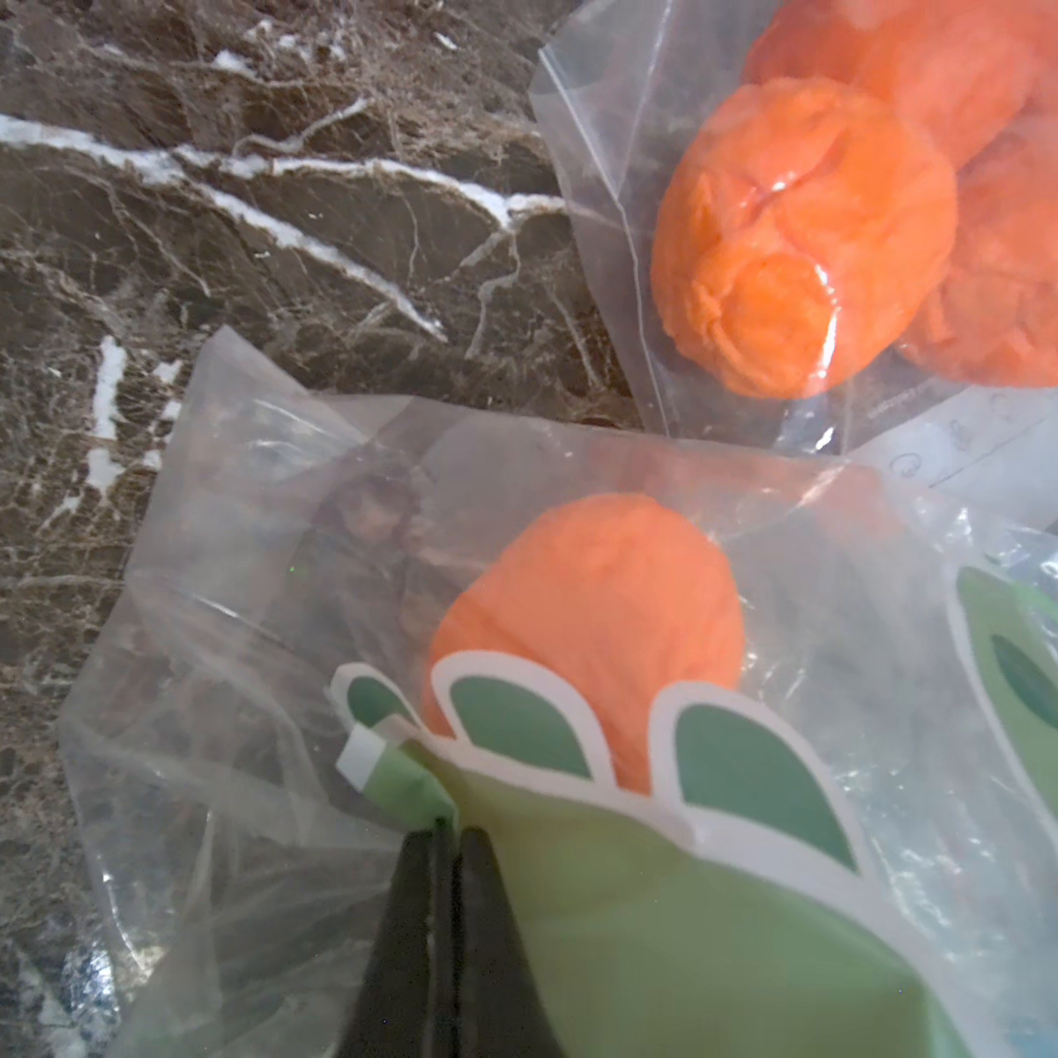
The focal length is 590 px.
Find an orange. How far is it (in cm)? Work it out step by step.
Position in the image: (804, 226)
Edges: (684, 155), (908, 321)
Apparent span = √((908 - 684)² + (321 - 155)²) = 279 px
Actual span ≈ 6.9 cm
Distance = focal length × actual span / apparent span = 590 × 6.9 / 279 = 14.6 cm
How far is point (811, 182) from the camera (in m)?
0.134
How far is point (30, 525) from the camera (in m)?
0.145
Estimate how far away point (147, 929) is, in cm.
13.6
